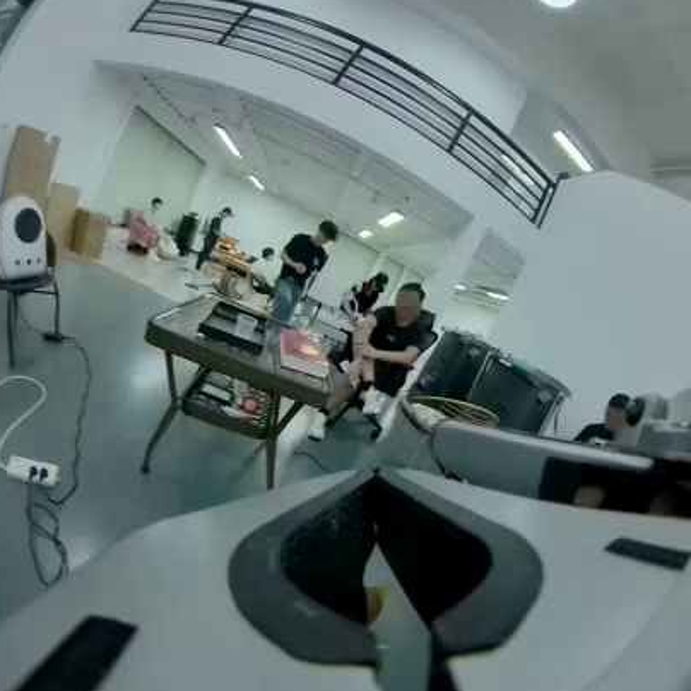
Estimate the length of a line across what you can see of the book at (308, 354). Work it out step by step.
Actual size ≈ 17.3 cm
Opposite edges: (279, 346), (325, 359)
Size in pixels = √((325 - 279)² + (359 - 346)²) = 48 px
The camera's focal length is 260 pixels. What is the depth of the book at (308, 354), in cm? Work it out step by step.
Depth = focal length · actual size / size in pixels = 260 · 17.3 / 48 = 93.7 cm
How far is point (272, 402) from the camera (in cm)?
113.9
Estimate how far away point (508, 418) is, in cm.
168.0
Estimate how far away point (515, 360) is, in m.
1.780
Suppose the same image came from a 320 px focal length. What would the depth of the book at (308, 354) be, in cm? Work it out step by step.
Depth = focal length · actual size / size in pixels = 320 · 17.3 / 48 = 115.3 cm
